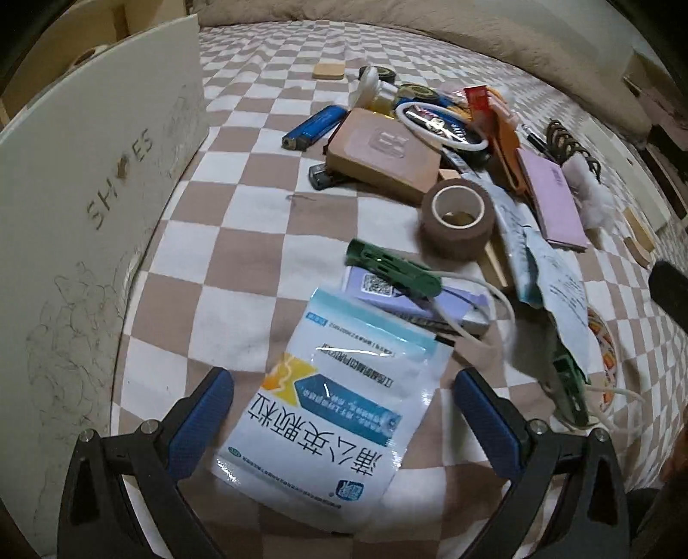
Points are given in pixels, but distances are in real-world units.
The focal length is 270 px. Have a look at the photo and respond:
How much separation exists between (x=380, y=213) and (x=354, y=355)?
0.296 ft

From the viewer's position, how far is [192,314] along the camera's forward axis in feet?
0.378

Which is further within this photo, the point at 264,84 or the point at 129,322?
the point at 264,84

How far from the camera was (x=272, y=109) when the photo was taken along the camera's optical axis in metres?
0.207

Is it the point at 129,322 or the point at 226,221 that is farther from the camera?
the point at 226,221

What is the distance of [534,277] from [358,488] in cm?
14.2

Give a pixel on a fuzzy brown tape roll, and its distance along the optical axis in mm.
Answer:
(456, 215), 133 mm

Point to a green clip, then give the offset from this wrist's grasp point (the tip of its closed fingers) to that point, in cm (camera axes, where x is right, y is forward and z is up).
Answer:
[391,267], offset (2.4, -0.7, 4.8)

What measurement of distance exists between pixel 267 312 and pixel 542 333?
6.26 inches

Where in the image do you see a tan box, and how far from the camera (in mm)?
(383, 153), 155 mm

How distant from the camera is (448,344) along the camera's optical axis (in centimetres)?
11.4

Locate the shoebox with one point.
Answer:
(99, 181)

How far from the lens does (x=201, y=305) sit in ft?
0.386

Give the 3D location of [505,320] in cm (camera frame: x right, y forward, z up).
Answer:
(9.3, 12.9, -1.5)

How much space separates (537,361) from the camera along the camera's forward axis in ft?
0.389

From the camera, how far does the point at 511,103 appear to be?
0.241 m

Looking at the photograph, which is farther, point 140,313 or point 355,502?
point 140,313

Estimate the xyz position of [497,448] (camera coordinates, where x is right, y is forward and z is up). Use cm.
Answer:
(5.3, 6.7, -5.2)

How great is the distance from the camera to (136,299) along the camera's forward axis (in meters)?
0.115

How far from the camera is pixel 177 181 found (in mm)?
151

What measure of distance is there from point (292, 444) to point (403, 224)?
13.1 centimetres

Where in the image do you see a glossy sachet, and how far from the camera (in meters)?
(336, 413), 0.094 meters
